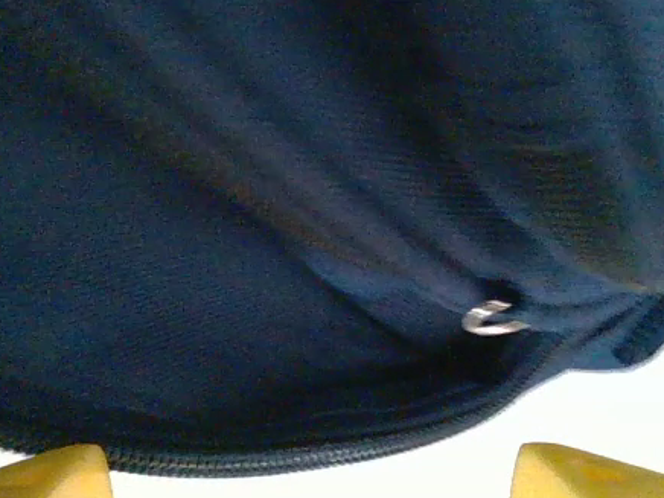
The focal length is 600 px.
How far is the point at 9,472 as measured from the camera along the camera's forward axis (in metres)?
0.078

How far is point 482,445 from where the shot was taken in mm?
234

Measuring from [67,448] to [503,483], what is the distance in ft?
0.702

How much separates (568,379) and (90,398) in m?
0.230

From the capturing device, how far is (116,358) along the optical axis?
109mm

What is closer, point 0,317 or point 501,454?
point 0,317

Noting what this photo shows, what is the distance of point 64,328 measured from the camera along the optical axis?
103 millimetres

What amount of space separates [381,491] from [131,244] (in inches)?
5.18

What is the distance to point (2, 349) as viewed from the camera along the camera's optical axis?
0.098m

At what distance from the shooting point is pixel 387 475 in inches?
7.70

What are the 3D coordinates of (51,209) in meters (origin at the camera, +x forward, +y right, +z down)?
(0.097, -0.047, -0.007)

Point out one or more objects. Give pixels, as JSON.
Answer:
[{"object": "small metal ring", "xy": [494, 320]}]

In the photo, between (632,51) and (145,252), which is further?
(145,252)

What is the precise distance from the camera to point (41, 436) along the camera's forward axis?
10.0 cm

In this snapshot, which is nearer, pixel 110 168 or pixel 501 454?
pixel 110 168

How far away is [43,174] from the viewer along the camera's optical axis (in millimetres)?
95

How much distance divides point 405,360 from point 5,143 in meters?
0.096

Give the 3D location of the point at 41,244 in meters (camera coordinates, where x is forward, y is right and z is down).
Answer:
(0.098, -0.049, -0.001)
